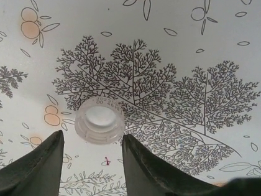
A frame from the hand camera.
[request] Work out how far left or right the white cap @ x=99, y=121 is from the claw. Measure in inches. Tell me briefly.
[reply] Should be 0.2 inches right.
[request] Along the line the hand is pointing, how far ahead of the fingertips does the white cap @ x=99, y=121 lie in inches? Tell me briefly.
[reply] About 0.5 inches.
